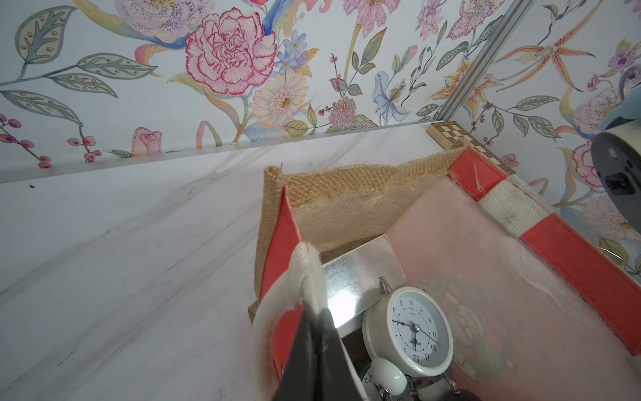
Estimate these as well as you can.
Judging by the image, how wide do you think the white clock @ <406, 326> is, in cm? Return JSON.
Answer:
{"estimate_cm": 8.4}
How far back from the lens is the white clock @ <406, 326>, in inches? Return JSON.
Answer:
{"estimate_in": 8.7}
